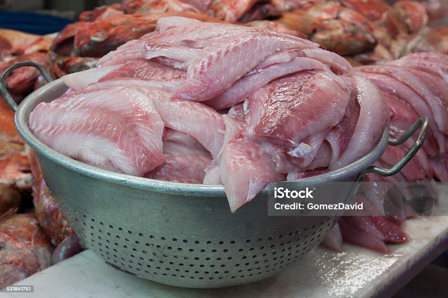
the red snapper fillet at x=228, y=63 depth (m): 0.73
